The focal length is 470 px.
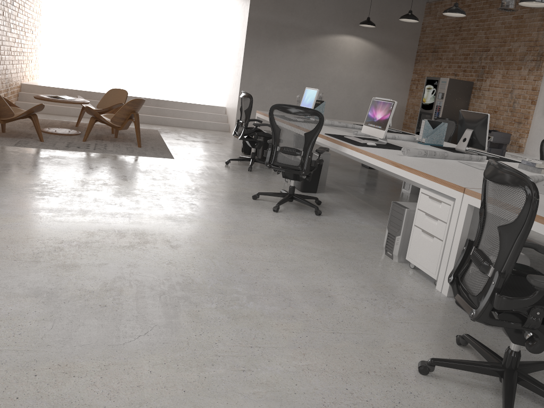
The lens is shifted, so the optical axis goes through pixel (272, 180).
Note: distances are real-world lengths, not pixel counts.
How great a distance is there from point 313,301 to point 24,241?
199cm

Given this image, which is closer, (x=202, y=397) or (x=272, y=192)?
(x=202, y=397)

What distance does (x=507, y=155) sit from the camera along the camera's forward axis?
26.5 feet

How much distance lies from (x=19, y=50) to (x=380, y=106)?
789cm

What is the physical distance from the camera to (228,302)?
9.04ft

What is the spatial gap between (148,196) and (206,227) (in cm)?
99

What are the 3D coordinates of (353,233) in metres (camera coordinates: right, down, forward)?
(0.76, 0.50, 4.43)

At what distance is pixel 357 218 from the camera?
500 cm

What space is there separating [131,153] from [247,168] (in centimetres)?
169

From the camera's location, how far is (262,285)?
3.05 m

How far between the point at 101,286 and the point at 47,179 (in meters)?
2.54

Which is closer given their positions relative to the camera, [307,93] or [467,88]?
[307,93]

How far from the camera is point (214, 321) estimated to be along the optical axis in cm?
253

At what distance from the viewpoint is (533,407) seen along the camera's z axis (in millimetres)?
2168

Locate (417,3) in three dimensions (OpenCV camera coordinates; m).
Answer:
(3.42, -4.15, 11.07)

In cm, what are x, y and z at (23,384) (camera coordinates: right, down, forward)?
(-98, 81, 186)

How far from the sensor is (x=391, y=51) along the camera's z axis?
36.6 ft

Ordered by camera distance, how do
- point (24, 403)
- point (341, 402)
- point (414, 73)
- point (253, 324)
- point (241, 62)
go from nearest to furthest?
point (24, 403), point (341, 402), point (253, 324), point (241, 62), point (414, 73)

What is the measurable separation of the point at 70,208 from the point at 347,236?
245 centimetres

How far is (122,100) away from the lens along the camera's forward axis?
8.67 m

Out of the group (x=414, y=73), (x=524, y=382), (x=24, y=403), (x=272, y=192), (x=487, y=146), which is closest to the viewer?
(x=24, y=403)

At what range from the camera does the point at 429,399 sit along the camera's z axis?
2115 mm

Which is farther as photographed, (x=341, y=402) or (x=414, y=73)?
(x=414, y=73)
